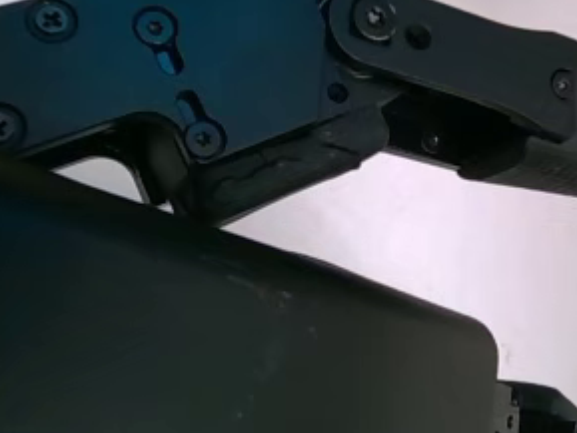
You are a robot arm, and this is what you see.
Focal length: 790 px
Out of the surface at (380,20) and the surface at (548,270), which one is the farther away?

The surface at (548,270).

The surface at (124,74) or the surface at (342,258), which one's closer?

The surface at (124,74).

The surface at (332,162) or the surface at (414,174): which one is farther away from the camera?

The surface at (414,174).

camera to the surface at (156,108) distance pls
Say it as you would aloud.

Eighty-one millimetres.

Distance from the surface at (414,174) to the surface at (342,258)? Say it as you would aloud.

Seventy millimetres.

